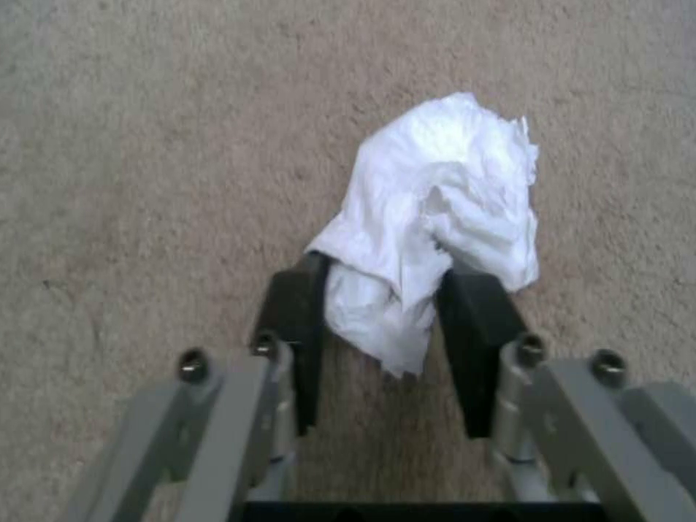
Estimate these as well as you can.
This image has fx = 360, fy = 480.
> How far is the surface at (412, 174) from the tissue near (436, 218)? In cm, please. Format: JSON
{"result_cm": 1.5}
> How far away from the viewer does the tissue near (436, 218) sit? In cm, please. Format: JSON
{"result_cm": 11.8}
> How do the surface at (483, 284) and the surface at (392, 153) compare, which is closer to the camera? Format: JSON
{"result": "surface at (483, 284)"}
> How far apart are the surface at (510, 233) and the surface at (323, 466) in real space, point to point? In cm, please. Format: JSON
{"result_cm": 8.8}
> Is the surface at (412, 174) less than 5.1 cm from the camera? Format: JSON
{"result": false}
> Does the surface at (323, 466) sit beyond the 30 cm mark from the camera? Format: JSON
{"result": false}
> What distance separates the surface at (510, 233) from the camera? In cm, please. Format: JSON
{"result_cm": 12.2}
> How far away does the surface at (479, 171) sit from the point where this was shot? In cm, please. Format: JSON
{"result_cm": 12.8}
